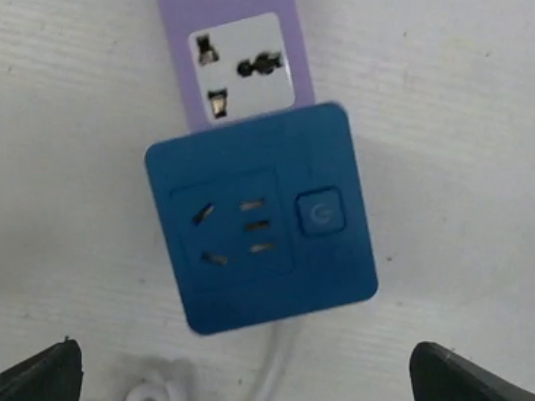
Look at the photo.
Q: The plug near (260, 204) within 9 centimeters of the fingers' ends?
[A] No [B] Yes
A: B
